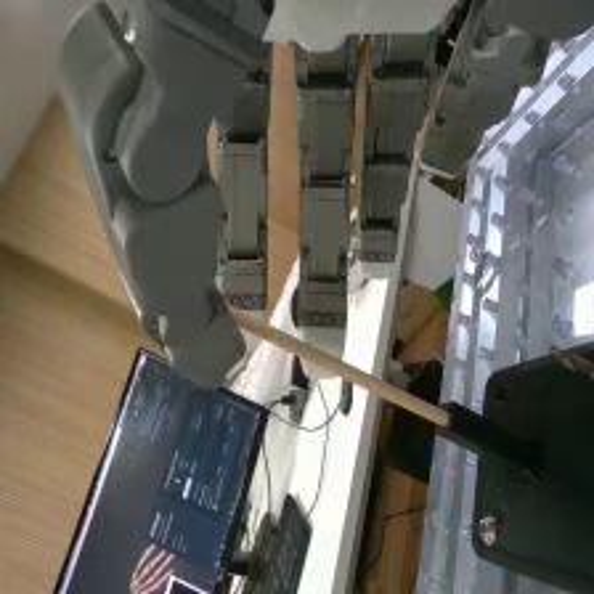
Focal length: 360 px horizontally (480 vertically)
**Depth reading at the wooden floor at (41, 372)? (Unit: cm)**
229.5

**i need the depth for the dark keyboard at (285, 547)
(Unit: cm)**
64.5

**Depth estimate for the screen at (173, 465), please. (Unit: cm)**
80.8

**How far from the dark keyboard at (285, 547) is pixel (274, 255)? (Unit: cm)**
216.0

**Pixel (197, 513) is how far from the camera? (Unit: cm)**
79.2

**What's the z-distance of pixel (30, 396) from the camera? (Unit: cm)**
224.9

